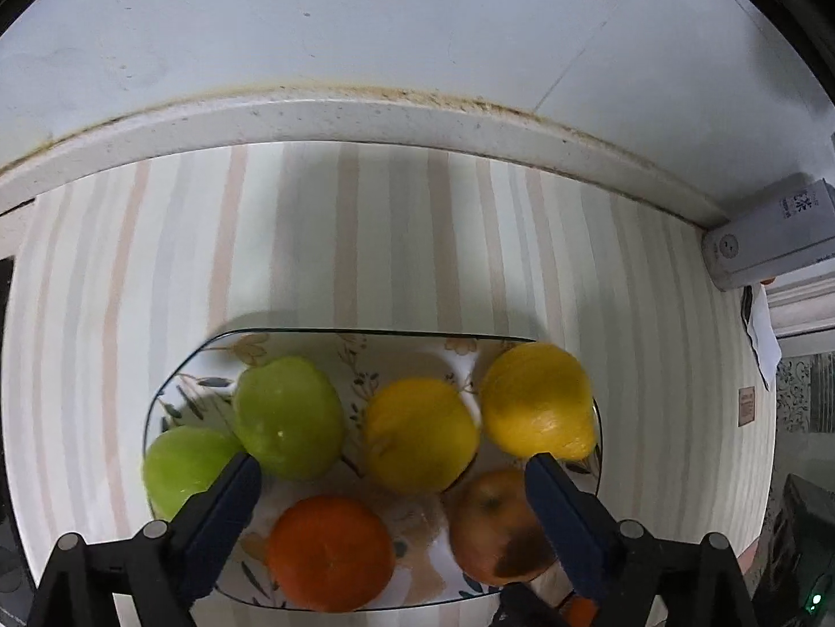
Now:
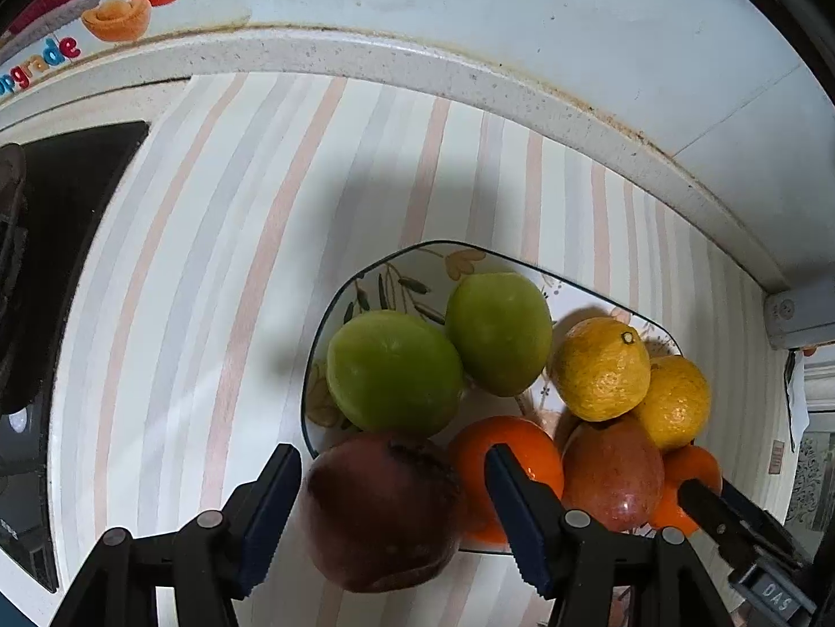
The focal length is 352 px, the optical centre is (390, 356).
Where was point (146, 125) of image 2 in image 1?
[11, 260]
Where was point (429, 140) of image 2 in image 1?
[227, 202]
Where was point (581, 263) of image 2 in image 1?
[415, 286]
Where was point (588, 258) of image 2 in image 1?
[425, 276]
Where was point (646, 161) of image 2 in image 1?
[495, 130]
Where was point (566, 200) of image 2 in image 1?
[391, 214]
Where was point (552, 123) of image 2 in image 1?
[364, 127]
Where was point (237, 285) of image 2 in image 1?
[97, 406]
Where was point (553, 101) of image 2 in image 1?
[352, 104]
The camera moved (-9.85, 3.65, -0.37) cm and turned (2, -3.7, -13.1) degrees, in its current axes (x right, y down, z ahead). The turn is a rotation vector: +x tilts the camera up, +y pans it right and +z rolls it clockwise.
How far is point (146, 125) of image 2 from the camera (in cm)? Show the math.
Same point in image 1: (11, 260)
Lens distortion: too large to triangulate
Depth ~ 18.8 cm
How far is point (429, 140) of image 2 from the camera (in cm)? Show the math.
Same point in image 1: (227, 202)
Lens distortion: too large to triangulate
Depth ~ 21.4 cm
